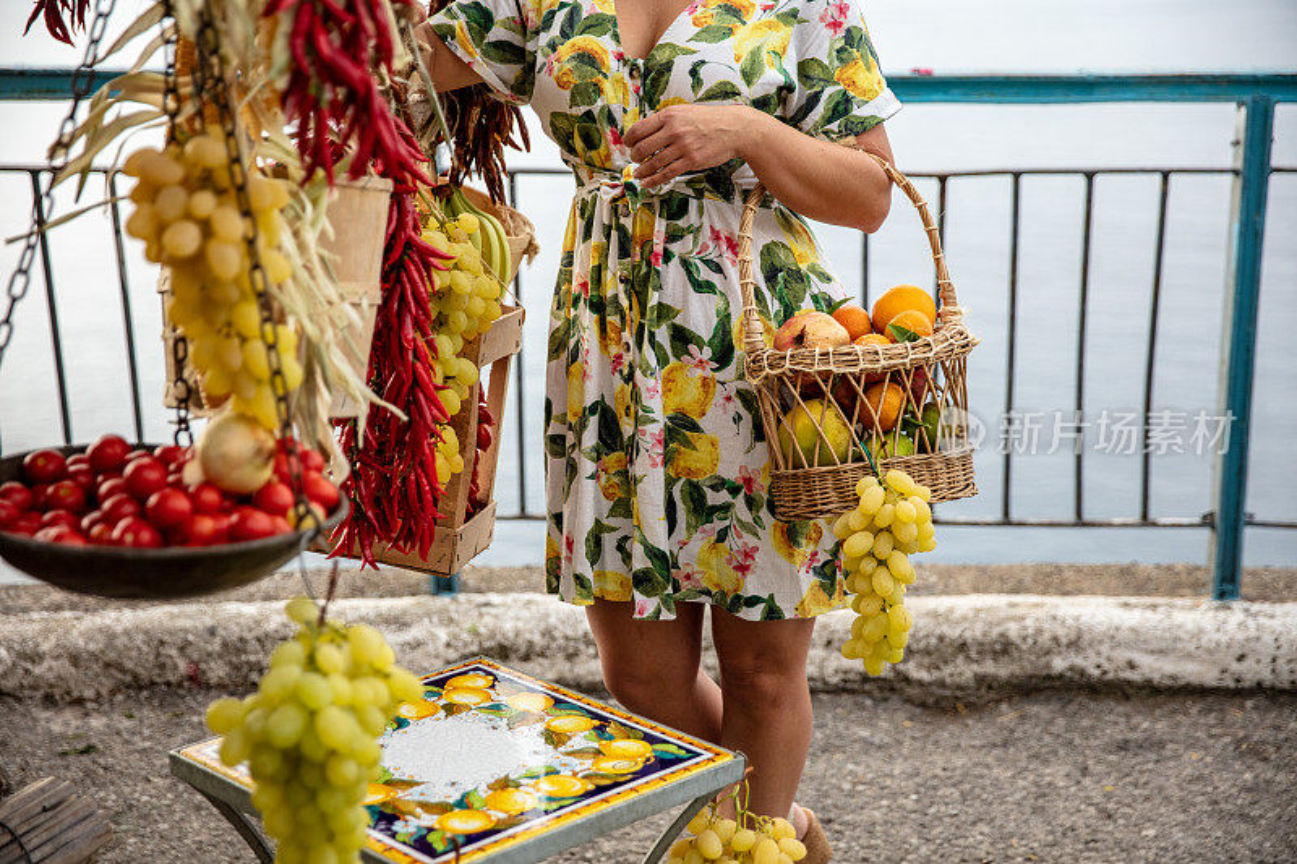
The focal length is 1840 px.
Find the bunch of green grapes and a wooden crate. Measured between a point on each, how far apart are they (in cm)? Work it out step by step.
Bunch of green grapes: pixel (214, 266), depth ≈ 155.9 cm
Wooden crate: pixel (464, 427), depth ≈ 225.0 cm
Offset in the image plane ≈ 19.5 cm
Depth offset = 225.0 − 155.9 = 69.1 cm
Straight-line distance = √(offset in the image plane² + depth offset²) = √(19.5² + 69.1²) = 71.8 cm
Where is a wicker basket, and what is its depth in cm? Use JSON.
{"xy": [860, 397], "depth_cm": 213.0}
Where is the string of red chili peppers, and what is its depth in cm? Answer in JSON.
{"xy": [404, 384], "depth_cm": 205.5}
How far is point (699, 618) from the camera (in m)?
2.608
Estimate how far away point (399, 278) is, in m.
2.020
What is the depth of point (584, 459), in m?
2.462
